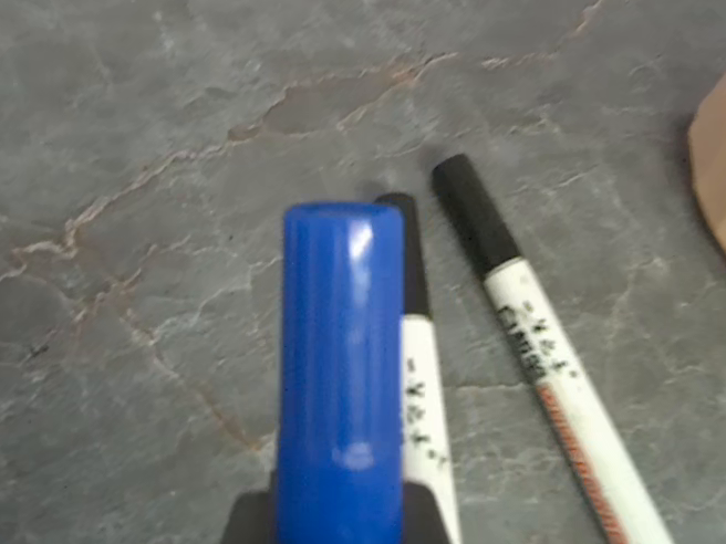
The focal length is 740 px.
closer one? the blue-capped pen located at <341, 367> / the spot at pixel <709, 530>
the blue-capped pen located at <341, 367>
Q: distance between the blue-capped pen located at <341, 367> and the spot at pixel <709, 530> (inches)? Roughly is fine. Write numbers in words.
seven inches
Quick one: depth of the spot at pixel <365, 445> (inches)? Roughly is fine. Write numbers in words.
three inches
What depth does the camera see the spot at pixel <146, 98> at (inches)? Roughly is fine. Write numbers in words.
eight inches
